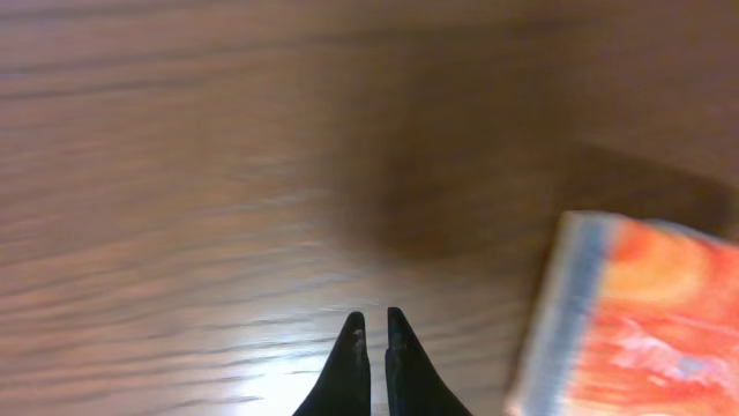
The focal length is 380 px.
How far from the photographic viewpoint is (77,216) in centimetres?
13.8

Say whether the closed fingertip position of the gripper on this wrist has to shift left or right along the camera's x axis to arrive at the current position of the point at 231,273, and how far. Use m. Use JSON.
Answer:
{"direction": "left", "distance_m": 0.049}

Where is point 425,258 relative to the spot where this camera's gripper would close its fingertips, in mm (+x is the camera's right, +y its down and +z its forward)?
(21, -17, 35)

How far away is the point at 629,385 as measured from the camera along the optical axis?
0.400 ft

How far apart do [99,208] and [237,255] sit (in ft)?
0.180

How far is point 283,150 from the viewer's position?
13.1cm

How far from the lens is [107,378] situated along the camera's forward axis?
0.142m

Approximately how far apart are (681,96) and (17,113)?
0.762 ft

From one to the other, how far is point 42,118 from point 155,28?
0.054m

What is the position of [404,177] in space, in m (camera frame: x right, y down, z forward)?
(0.013, -0.010, 0.129)

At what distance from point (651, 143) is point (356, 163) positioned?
9.8 centimetres

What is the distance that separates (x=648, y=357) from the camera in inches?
4.74

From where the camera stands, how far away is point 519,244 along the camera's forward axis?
0.418ft

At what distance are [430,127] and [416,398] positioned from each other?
0.091 metres

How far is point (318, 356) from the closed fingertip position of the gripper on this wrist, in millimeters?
48

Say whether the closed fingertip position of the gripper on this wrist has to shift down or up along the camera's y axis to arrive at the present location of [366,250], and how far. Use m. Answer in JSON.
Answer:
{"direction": "up", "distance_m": 0.020}

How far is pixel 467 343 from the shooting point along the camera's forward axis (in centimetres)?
13.1

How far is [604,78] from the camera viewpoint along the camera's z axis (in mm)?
122

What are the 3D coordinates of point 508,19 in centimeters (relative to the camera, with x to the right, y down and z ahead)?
(4.7, -6.2, 12.3)

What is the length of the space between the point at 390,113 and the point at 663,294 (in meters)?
0.105

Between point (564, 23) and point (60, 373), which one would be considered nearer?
point (564, 23)

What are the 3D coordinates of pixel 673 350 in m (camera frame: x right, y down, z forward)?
(0.099, 0.047, 0.120)

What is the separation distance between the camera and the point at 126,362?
141mm
